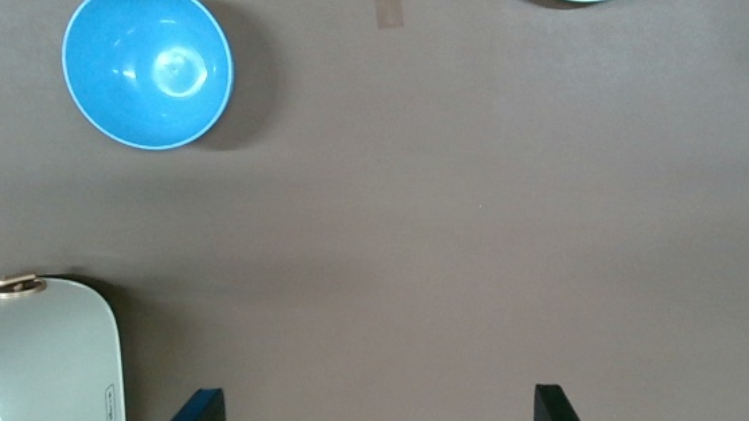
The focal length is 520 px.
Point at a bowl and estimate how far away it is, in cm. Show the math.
Pixel: (147, 58)
Edges: (90, 121), (204, 7)
Apparent size = √((204 − 90)² + (121 − 7)²) = 161 px
Actual size ≈ 13.4 cm
Distance = focal length × actual size / apparent size = 520 × 13.4 / 161 = 43.3 cm
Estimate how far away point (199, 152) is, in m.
0.487
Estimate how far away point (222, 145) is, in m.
0.487
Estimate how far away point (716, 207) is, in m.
0.518
